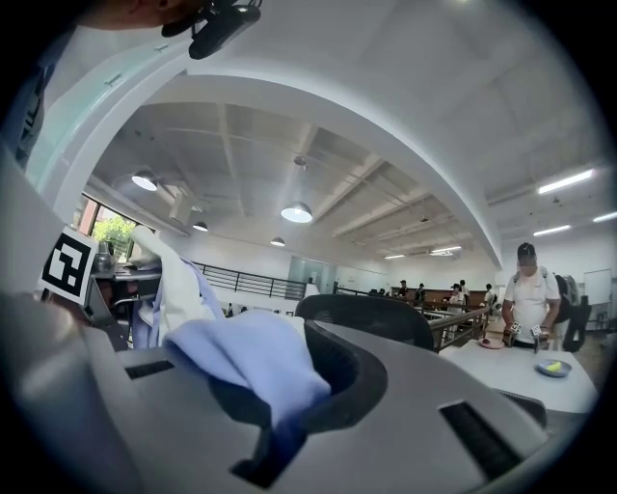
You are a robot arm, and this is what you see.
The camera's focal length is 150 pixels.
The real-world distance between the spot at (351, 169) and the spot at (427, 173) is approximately 246.2 cm.
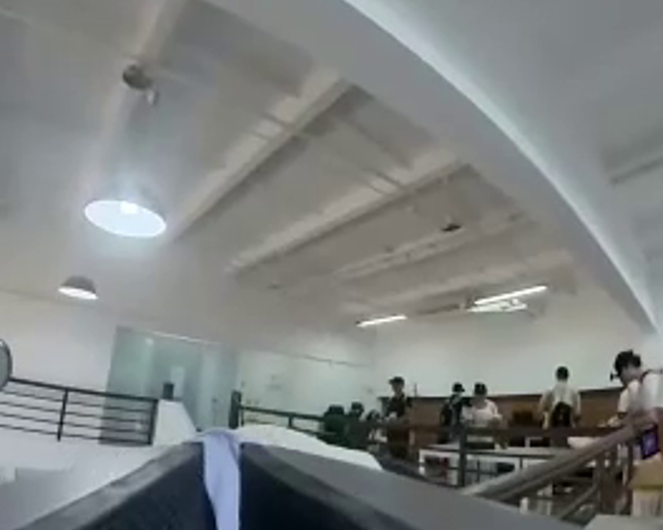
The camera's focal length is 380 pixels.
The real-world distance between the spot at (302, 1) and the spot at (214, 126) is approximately 292.4 cm.
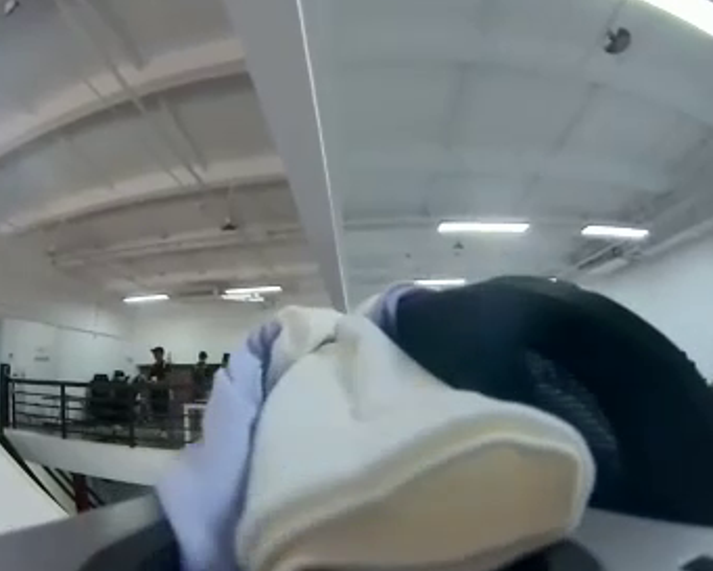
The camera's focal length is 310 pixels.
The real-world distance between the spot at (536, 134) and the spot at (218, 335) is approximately 620.9 cm.
